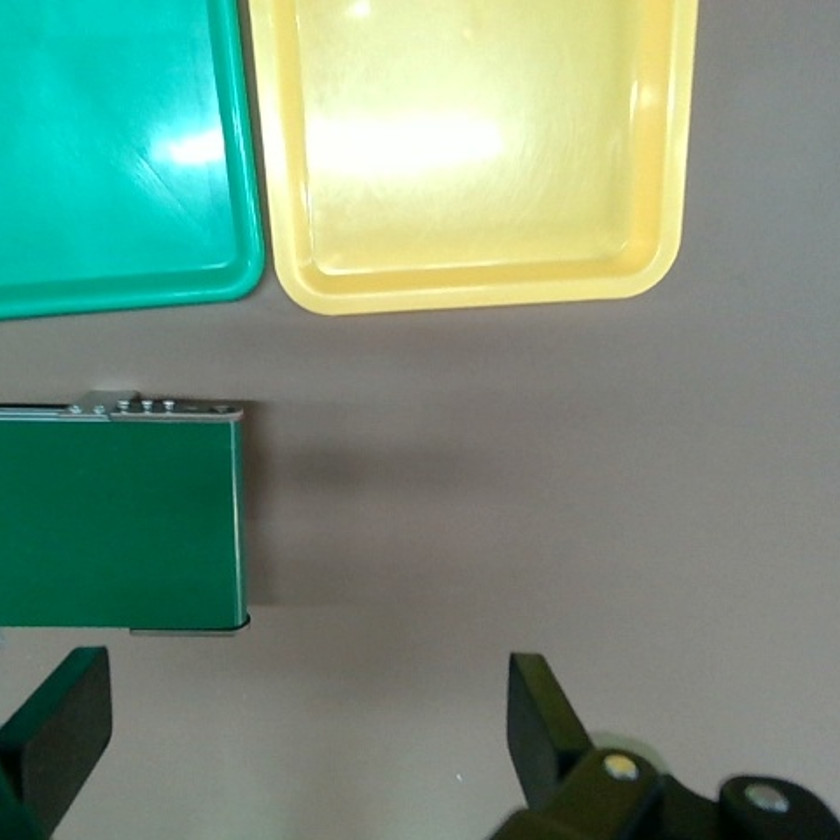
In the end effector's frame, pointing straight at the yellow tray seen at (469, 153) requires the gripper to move up.
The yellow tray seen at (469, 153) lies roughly 38 cm from the fingertips.
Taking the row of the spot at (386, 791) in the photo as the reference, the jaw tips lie above it.
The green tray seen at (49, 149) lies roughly 42 cm from the fingertips.
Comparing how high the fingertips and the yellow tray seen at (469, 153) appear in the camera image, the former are lower.
